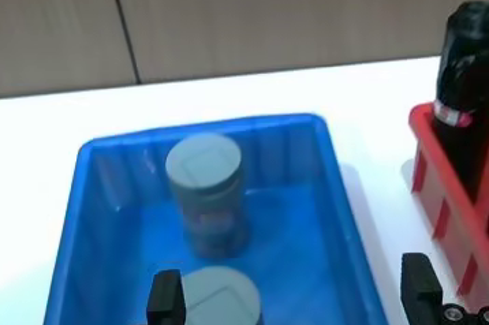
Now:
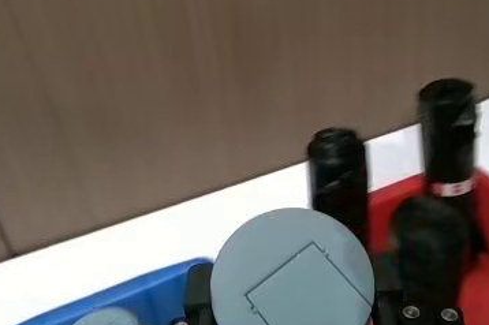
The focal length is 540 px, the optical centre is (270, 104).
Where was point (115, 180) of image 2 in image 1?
[241, 30]
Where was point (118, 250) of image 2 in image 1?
[232, 98]
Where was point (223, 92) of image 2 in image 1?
out of view
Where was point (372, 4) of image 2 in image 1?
out of view
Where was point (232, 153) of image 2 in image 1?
[362, 29]
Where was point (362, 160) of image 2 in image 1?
out of view
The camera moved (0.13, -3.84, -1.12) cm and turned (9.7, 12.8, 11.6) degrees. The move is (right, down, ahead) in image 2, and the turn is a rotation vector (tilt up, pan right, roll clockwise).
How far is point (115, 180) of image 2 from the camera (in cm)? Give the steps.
Match in image 1: (241, 30)
Lens distortion: small
With the camera's turn undone = (241, 30) rotated by (-9.7, -12.8, -11.6) degrees = (112, 141)
Shift in y = 141 − 180 = -39 px
Pixels from centre = 141 − 104 = 37 px
Depth = (focal length × move down − pixels from centre × move ahead) ÷ shift = (540 × (-3.84) − 37 × (-1.12)) ÷ (-39) = (-2073.6 − (-41.44)) ÷ (-39) = -2032.16 ÷ (-39) = 52.1 cm
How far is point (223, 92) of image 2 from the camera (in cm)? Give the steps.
Match in image 1: out of view, so can't triangulate
Estimated depth ≈ 52.3 cm
